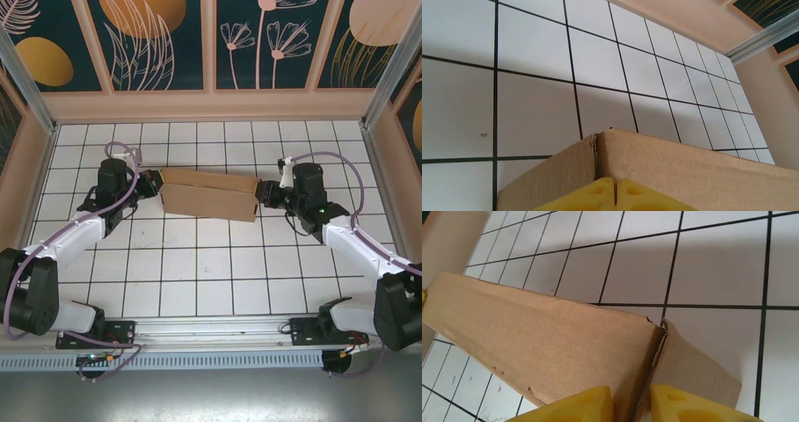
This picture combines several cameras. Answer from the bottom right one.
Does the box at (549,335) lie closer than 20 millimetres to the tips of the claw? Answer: nope
